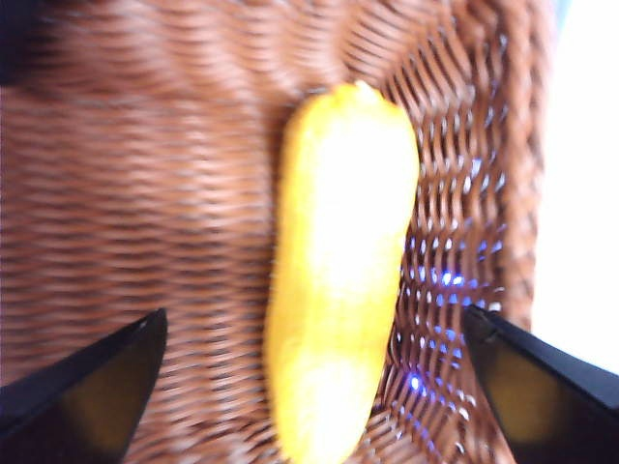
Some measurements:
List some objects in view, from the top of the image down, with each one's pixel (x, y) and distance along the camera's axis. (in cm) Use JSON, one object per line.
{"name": "brown wicker basket", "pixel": [141, 137], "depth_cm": 19.0}
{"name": "yellow squash", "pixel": [347, 184], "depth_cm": 18.0}

